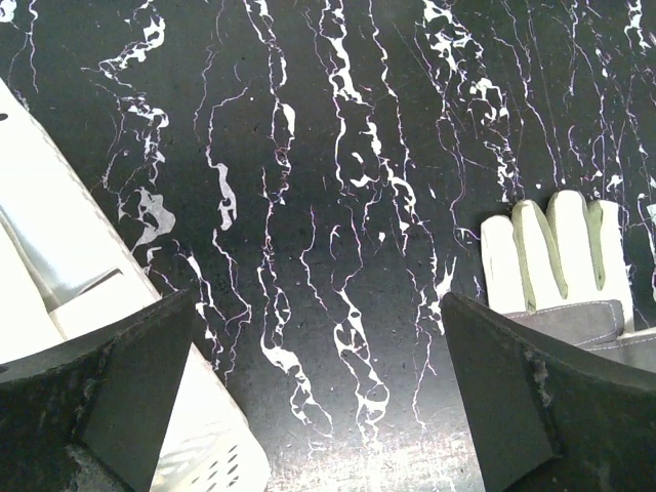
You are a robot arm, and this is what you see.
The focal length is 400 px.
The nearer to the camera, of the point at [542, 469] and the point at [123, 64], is the point at [542, 469].
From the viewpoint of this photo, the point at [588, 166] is 14.5 inches away.
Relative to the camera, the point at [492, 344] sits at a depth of 4.2 inches.
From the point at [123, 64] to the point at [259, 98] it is 4.2 inches.
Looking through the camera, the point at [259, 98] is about 12.8 inches away.
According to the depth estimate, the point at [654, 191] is 14.8 inches from the camera.
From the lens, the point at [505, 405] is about 3.9 inches away.
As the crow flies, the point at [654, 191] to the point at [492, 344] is 15.4 inches.
